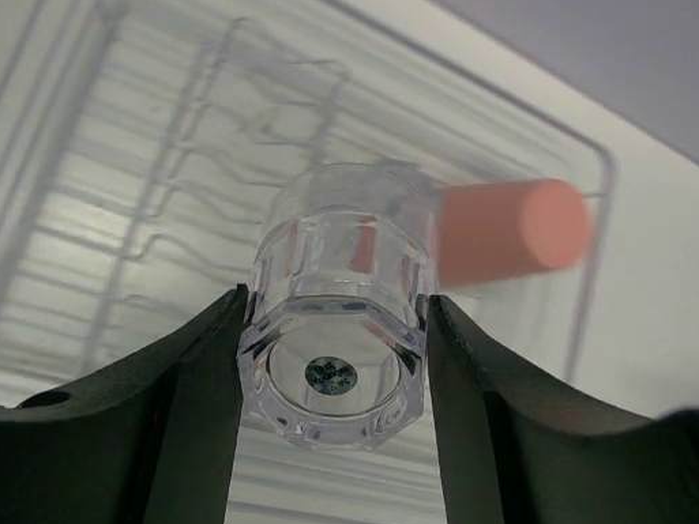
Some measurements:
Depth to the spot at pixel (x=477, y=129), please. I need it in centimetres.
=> About 50 centimetres.
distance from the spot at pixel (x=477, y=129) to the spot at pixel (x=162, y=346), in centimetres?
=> About 45 centimetres, straight-line.
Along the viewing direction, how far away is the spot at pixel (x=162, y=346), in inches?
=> The camera is 4 inches from the spot at pixel (x=162, y=346).
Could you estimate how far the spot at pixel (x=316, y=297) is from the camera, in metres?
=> I'd say 0.13 metres.
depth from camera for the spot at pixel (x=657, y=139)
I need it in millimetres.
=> The depth is 598 millimetres.
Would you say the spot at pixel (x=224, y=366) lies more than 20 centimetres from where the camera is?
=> No.
